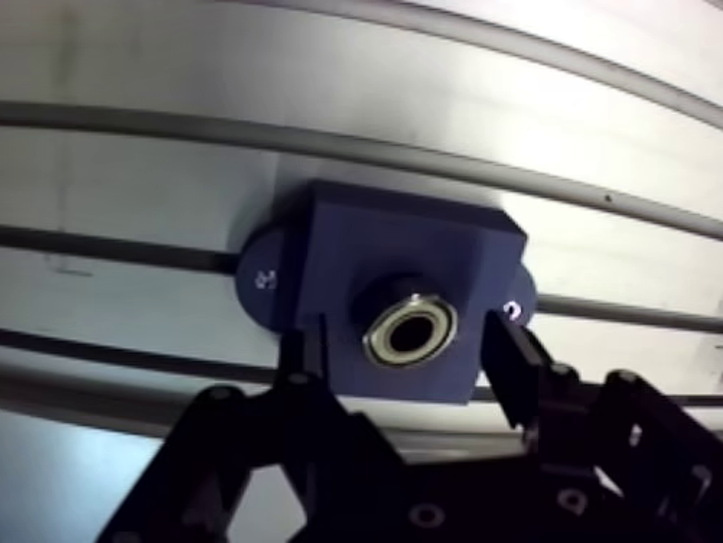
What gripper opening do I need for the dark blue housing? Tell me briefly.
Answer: The dark blue housing is approximately 3 in in width.
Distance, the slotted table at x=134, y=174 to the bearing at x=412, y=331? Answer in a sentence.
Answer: As the crow flies, the slotted table to the bearing is 4 in.
